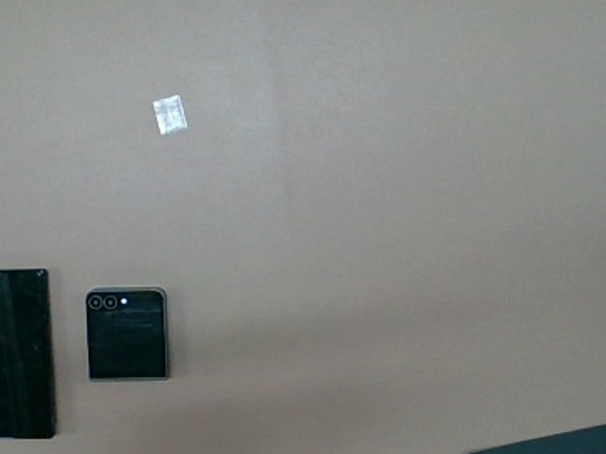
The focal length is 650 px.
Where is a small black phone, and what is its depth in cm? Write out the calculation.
Position in the image: (124, 316)
Opposite edges: (125, 287), (128, 377)
Size in the image = √((128 - 125)² + (377 - 287)²) = 90 px
Actual size ≈ 8.3 cm
Depth = focal length × actual size / size in the image = 650 × 8.3 / 90 = 59.9 cm
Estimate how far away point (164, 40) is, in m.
0.556
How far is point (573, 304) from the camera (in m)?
0.579
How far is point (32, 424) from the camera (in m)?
0.598
